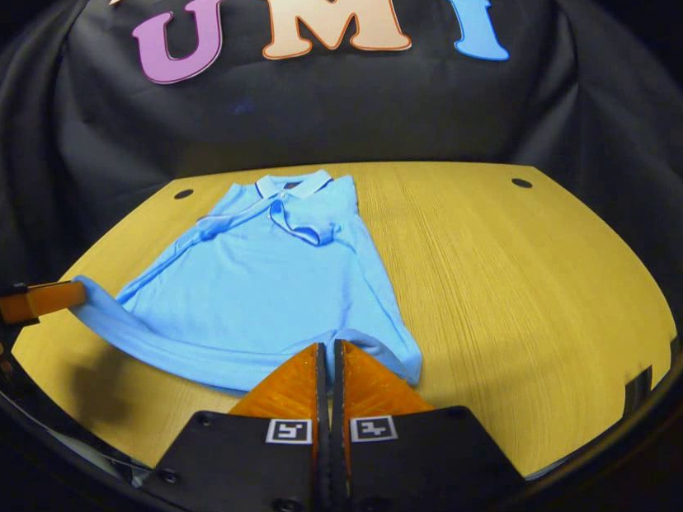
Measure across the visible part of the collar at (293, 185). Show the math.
True size ≈ 15.2 cm
Opposite edges: (257, 190), (329, 181)
Size in the image = √((329 − 257)² + (190 − 181)²) = 73 px
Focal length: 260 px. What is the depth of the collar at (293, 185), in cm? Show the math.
Depth = focal length × true size / size in the image = 260 × 15.2 / 73 = 54.1 cm
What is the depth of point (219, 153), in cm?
64.4
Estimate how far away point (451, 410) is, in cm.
6.2
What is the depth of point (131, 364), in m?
0.20
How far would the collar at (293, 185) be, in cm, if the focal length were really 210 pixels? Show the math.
Depth = focal length × true size / size in the image = 210 × 15.2 / 73 = 43.7 cm
